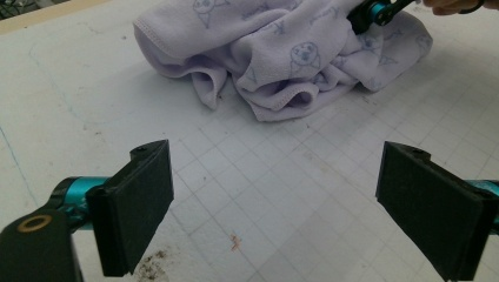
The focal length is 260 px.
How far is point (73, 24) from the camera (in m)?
0.318
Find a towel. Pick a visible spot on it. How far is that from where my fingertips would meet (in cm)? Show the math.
Where the fingertips would meet: pixel (271, 157), depth: about 11.4 cm
Towel: pixel (277, 53), depth: about 20.3 cm
Forward = object depth - fingertip depth = 20.3 - 11.4 = 8.9 cm
Right of the fingertips: about 1.2 cm
Down from the fingertips: about -7.7 cm
Total distance = sqrt(forward^2 + right^2 + down^2) = sqrt(8.9^2 + 1.2^2 + (-7.7)^2) = 11.8 cm
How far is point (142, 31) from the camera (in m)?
0.205
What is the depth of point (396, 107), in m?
0.255
